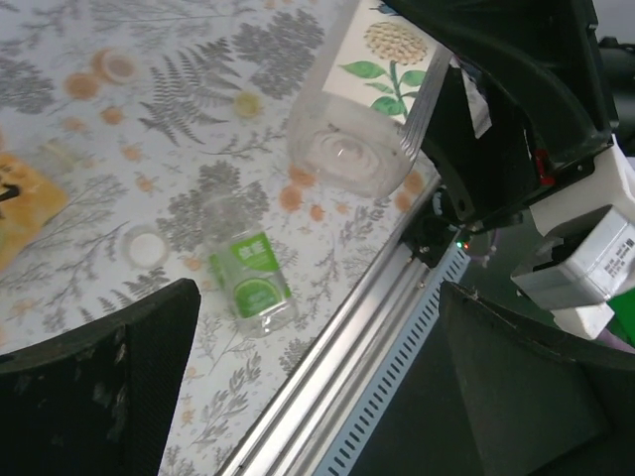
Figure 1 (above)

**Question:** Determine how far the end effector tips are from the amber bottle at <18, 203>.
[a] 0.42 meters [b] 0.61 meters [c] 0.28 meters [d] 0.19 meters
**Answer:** c

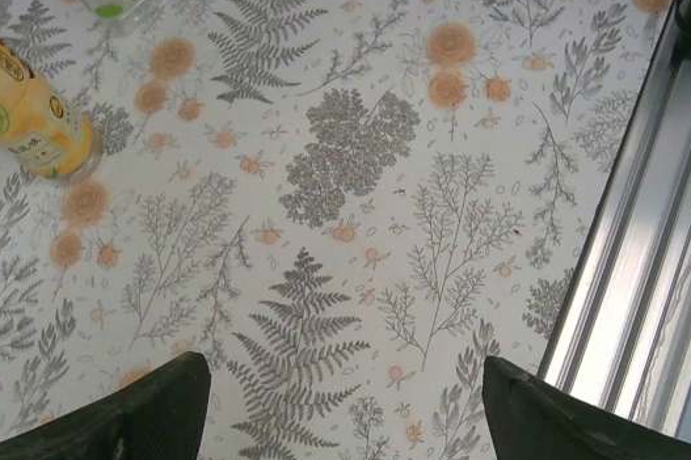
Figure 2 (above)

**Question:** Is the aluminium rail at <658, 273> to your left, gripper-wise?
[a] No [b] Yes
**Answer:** a

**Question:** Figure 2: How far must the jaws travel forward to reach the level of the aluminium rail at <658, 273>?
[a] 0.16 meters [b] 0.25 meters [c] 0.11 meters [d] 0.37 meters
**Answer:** a

